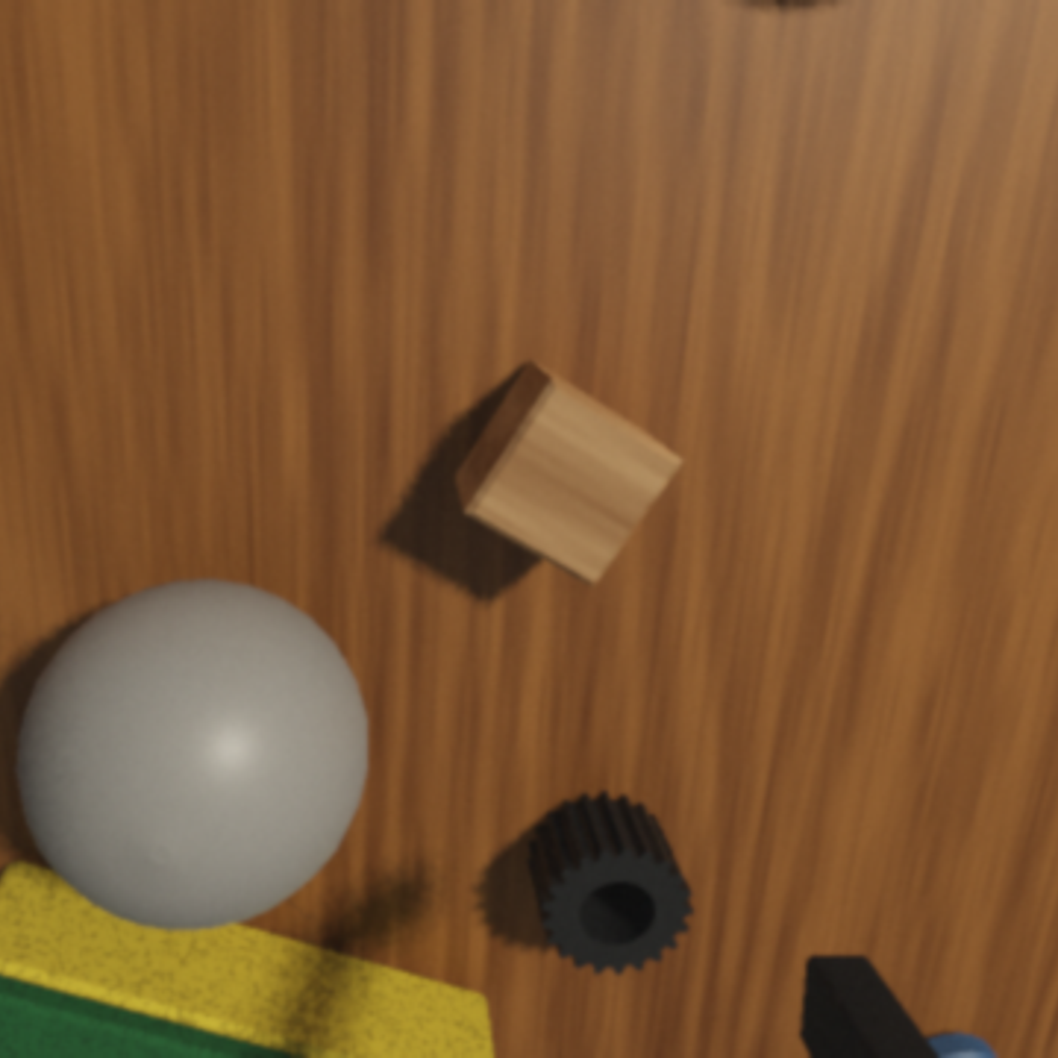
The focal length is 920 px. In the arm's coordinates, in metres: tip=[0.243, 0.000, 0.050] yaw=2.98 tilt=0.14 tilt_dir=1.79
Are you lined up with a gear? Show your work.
Gear: at (598, 856)
Where the gripper would land: (367, 696)
Gap right in the picture ~ 0.045 m
Gap up in the picture ~ -0.025 m
Picture right, in the arm's axes = (cos(yaw), sin(yaw)) = (cos(2.98), sin(2.98)) = (-0.987, 0.161)
Picture up, in the arm's axes = (-sin(yaw), cos(yaw)) = (-0.161, -0.987)
Move = gap right * picture right + gap up * picture up = 0.045 * (-0.987, 0.161) + (-0.025) * (-0.161, -0.987) = (-0.040, 0.032) m
Goal = tip + move = (0.243, 0.000) + (-0.040, 0.032) = (0.203, 0.032) m
Length of the move = sqrt((-0.040)**2 + 0.032**2) = 0.051 m
Lined up (within 0.02 m)? 0.051 >= 0.02, so no
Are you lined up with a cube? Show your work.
Cube: at (562, 474)
Where the gripper would land: (367, 696)
Gap right in the picture ~ 0.032 m
Gap up in the picture ~ 0.052 m
Picture right, in the arm's axes = (cos(yaw), sin(yaw)) = (cos(2.98), sin(2.98)) = (-0.987, 0.161)
Picture up, in the arm's axes = (-sin(yaw), cos(yaw)) = (-0.161, -0.987)
Move = gap right * picture right + gap up * picture up = 0.032 * (-0.987, 0.161) + 0.052 * (-0.161, -0.987) = (-0.040, -0.046) m
Goal = tip + move = (0.243, 0.000) + (-0.040, -0.046) = (0.203, -0.046) m
Length of the move = sqrt((-0.040)**2 + (-0.046)**2) = 0.061 m
Lined up (within 0.02 m)? 0.061 >= 0.02, so no
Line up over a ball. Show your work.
Ball: at (192, 753)
Where the gripper would land: (367, 696)
Gap right in the picture ~ -0.022 m
Gap up in the picture ~ 0.020 m (measured in the arm's xy plane; from this camera angle, the point appears below the landing spot)
Picture right, in the arm's axes = (cos(yaw), sin(yaw)) = (cos(2.98), sin(2.98)) = (-0.987, 0.161)
Picture up, in the arm's axes = (-sin(yaw), cos(yaw)) = (-0.161, -0.987)
Move = gap right * picture right + gap up * picture up = -0.022 * (-0.987, 0.161) + 0.020 * (-0.161, -0.987) = (0.018, -0.023) m
Goal = tip + move = (0.243, 0.000) + (0.018, -0.023) = (0.261, -0.023) m
Length of the move = sqrt(0.018**2 + (-0.023)**2) = 0.029 m
Lined up before moving (within 0.02 m)? 0.029 >= 0.02, so no
